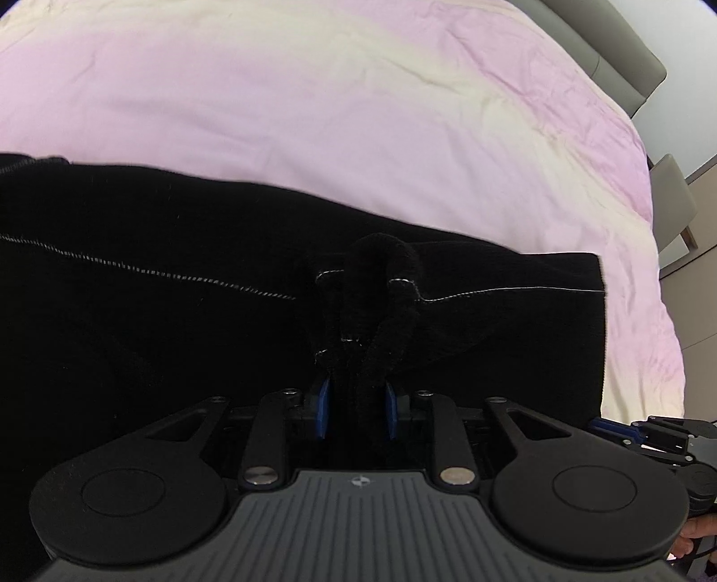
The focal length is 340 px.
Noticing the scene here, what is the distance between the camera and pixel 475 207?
0.288m

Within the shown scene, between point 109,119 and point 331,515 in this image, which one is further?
point 109,119

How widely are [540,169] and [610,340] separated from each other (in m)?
0.261

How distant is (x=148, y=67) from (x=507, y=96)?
22.71 inches

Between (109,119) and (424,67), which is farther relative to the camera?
(424,67)

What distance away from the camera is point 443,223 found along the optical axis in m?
0.258

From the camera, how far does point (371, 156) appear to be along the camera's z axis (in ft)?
0.840

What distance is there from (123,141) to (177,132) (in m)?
0.041

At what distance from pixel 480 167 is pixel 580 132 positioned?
0.533 meters

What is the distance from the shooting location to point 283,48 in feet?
0.911

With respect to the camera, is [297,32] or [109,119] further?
[297,32]

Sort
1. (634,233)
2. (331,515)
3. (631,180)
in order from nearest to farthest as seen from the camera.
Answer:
1. (331,515)
2. (634,233)
3. (631,180)

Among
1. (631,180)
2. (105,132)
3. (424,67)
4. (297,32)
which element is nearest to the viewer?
(105,132)

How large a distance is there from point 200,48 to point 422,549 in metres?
0.383

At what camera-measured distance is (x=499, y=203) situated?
31.2 centimetres

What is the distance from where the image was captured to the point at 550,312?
208 mm

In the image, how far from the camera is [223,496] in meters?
0.052

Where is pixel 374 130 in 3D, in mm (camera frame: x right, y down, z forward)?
(16, -152, 274)

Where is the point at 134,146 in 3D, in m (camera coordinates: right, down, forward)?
(-0.152, -0.103, 0.171)

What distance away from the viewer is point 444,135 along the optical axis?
32.2cm

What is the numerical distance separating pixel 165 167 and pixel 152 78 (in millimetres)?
116

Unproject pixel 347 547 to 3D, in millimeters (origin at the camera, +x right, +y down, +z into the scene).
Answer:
(-2, 40, 42)

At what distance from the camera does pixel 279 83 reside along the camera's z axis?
0.826 ft
